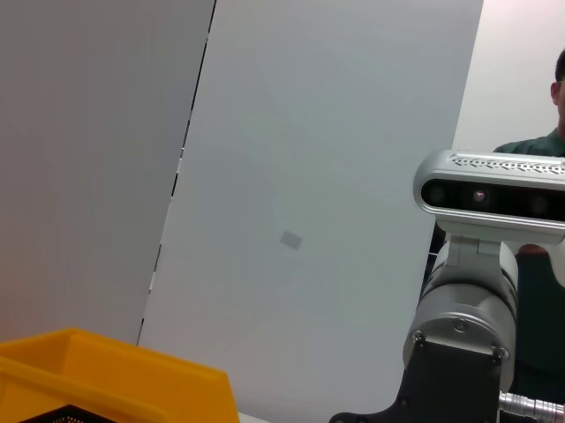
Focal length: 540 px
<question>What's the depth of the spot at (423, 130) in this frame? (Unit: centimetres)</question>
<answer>Looks like 79.0 centimetres.</answer>
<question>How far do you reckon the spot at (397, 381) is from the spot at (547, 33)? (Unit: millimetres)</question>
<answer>About 1745 millimetres.</answer>
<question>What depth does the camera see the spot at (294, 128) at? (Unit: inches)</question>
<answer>About 31.9 inches from the camera.</answer>
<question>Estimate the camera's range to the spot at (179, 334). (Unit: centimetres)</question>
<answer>Somewhere near 82.3 centimetres.</answer>
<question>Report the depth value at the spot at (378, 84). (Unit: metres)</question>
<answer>0.798 metres, roughly.</answer>
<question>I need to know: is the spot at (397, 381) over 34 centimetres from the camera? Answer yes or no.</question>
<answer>Yes.</answer>
